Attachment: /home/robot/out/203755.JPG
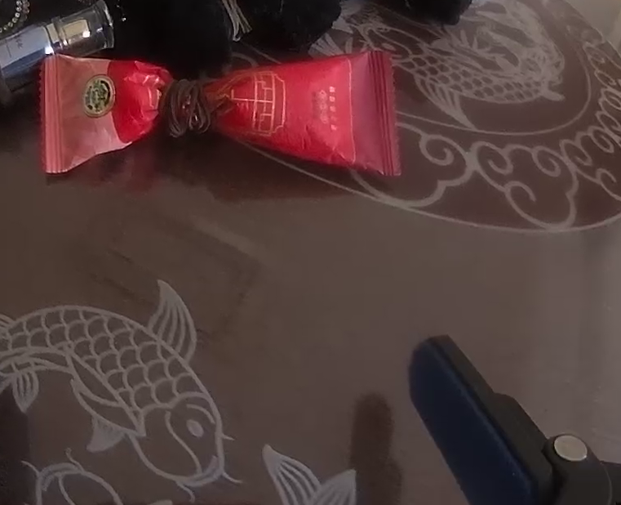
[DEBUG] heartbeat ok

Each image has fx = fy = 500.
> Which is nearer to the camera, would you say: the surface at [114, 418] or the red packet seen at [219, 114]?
the surface at [114, 418]
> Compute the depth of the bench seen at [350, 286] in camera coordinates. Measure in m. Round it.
0.16 m
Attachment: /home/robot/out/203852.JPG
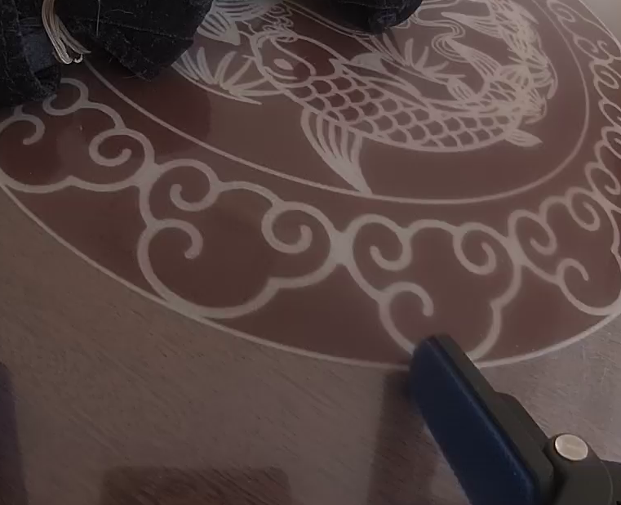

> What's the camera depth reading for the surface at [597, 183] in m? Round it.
0.18 m
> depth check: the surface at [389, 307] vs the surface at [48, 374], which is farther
the surface at [389, 307]
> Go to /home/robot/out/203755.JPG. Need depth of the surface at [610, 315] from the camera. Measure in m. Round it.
0.17 m
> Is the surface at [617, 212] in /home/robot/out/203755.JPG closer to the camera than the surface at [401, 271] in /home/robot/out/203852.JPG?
no
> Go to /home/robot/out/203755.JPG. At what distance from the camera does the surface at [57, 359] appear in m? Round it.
0.12 m
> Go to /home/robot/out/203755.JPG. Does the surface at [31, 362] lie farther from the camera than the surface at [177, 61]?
no
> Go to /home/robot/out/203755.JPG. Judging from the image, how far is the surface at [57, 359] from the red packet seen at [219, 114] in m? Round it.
0.09 m
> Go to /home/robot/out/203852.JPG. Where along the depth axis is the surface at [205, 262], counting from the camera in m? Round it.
0.13 m
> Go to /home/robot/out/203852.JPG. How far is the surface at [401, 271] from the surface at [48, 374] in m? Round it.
0.10 m
